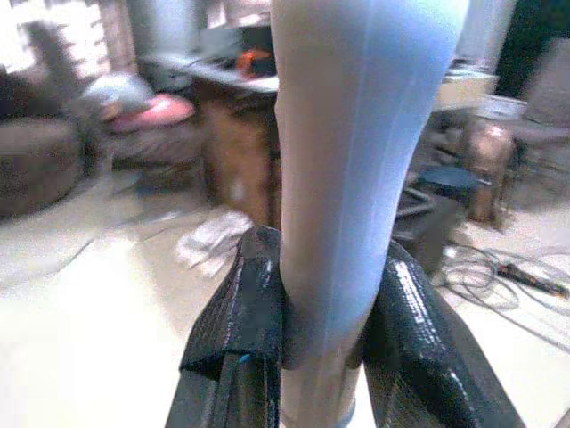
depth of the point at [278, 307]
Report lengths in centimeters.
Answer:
6.2 cm
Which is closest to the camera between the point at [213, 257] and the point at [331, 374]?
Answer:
the point at [331, 374]
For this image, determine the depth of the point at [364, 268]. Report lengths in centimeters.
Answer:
6.2 cm
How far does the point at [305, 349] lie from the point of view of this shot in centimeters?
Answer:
7.3 cm
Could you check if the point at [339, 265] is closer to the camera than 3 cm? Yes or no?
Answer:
no
